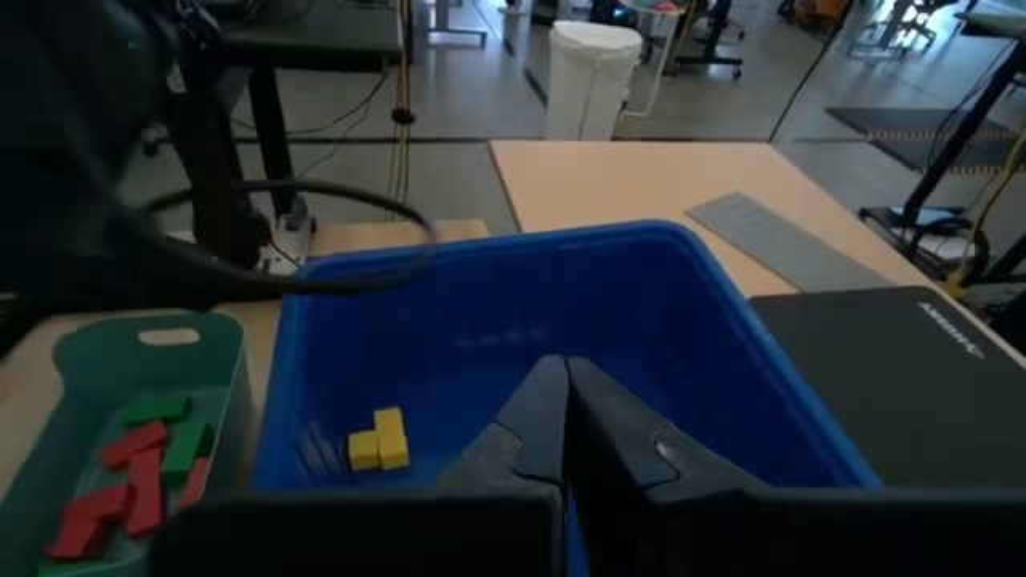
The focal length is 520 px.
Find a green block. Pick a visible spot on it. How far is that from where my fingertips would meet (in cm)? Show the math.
Where the fingertips would meet: at (567, 379), depth ≈ 10.9 cm
Green block: at (194, 433), depth ≈ 56.3 cm
Ahead = object depth − fingertip depth = 56.3 − 10.9 = 45.4 cm
Right of the fingertips ≈ -36.2 cm
Down from the fingertips ≈ 13.8 cm
Straight-line distance = √(ahead² + right² + down²) = √(45.4² + (-36.2)² + 13.8²) = 59.7 cm
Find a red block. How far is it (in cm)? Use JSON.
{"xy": [151, 438], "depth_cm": 56.0}
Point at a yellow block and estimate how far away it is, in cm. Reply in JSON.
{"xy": [364, 459], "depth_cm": 56.1}
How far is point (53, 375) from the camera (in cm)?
63.4
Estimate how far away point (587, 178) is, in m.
1.080
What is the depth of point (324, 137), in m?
2.759
